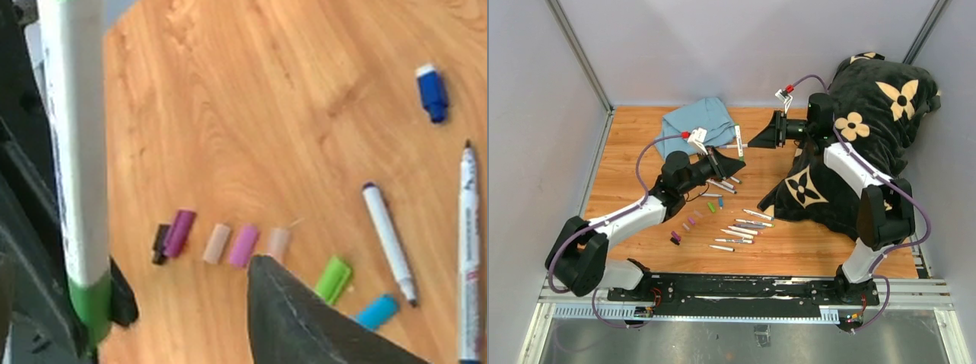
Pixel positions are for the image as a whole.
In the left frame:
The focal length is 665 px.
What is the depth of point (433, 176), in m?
0.398
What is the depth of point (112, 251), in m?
0.608
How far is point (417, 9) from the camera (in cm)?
45.4
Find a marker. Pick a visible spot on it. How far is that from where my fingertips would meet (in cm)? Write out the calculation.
Where the fingertips would meet: pixel (127, 272), depth ≈ 14.9 cm
Marker: pixel (71, 138), depth ≈ 15.2 cm
Ahead = object depth − fingertip depth = 15.2 − 14.9 = 0.3 cm
Right of the fingertips ≈ -1.3 cm
Down from the fingertips ≈ -3.0 cm
Distance = √(ahead² + right² + down²) = √(0.3² + (-1.3)² + (-3.0)²) = 3.3 cm
